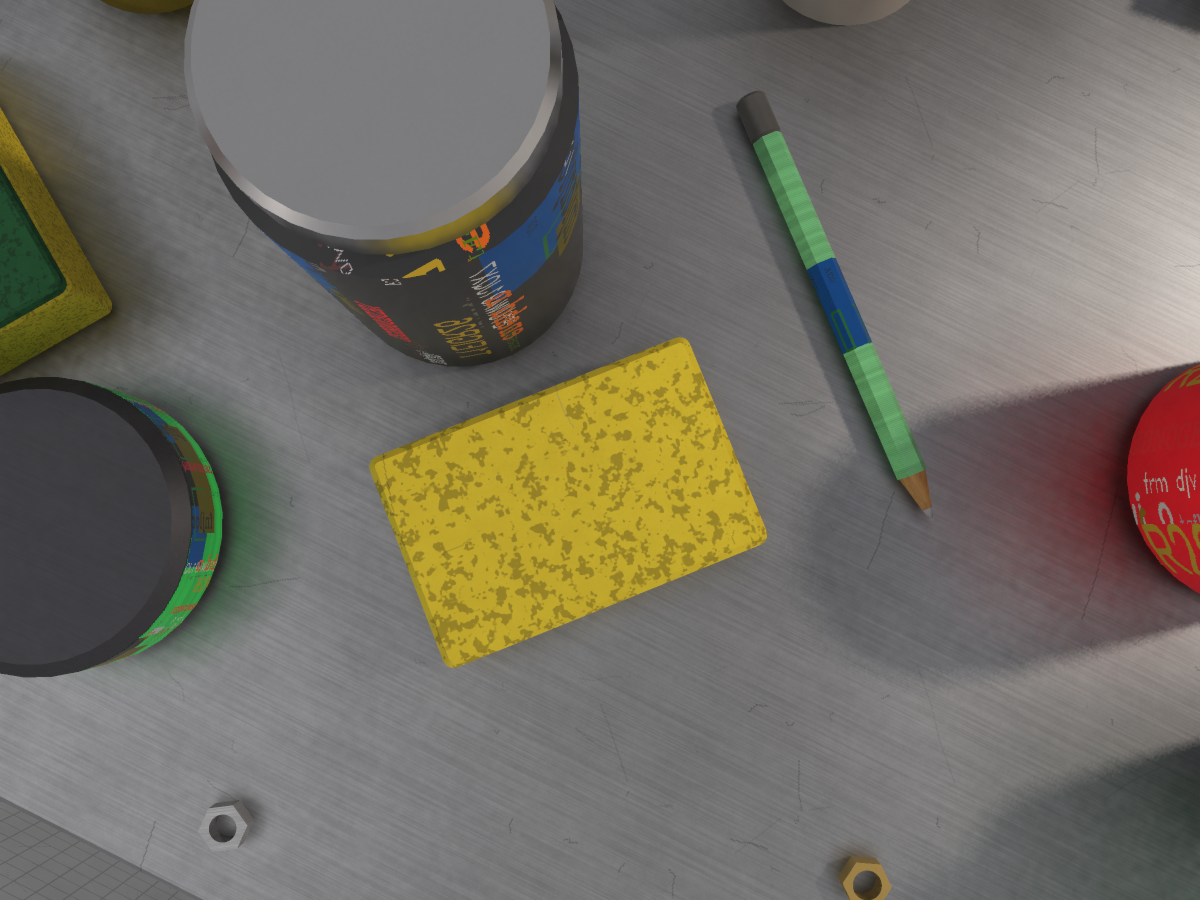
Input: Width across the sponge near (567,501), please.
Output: ~6 cm.
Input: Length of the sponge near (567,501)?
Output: ~10 cm.
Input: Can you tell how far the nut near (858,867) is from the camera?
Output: ~33 cm.
